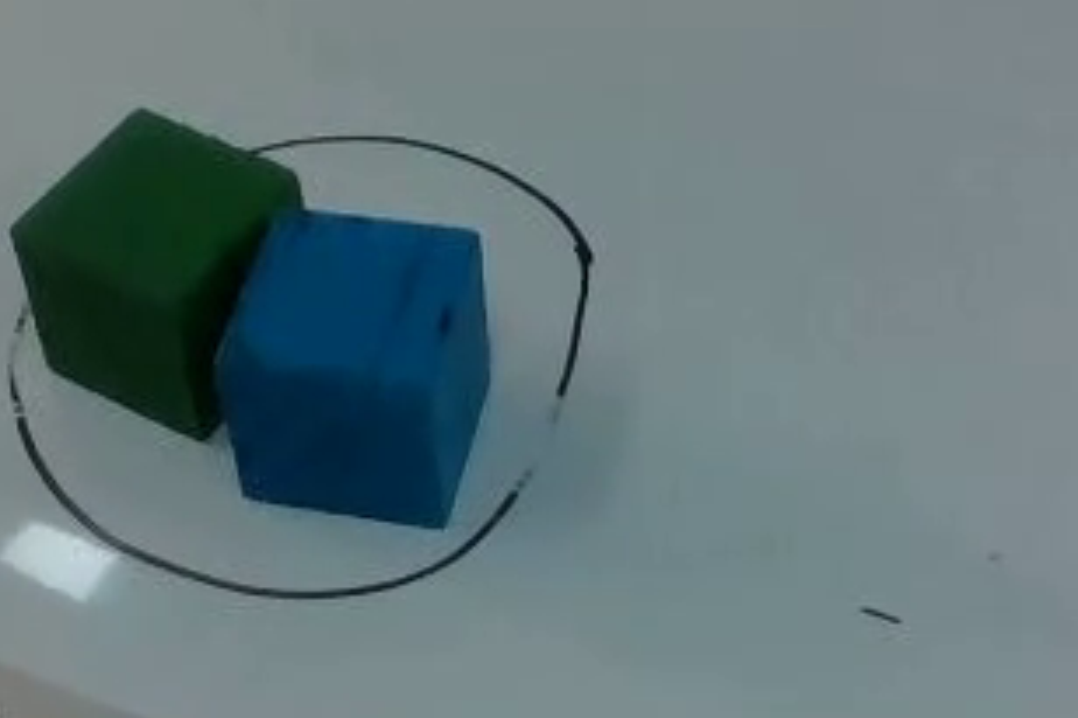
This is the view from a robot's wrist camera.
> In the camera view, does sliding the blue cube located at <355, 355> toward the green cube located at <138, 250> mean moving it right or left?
Left.
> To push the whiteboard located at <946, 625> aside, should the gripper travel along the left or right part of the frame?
Right.
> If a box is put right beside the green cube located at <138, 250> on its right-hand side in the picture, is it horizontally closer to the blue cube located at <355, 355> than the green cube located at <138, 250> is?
Yes.
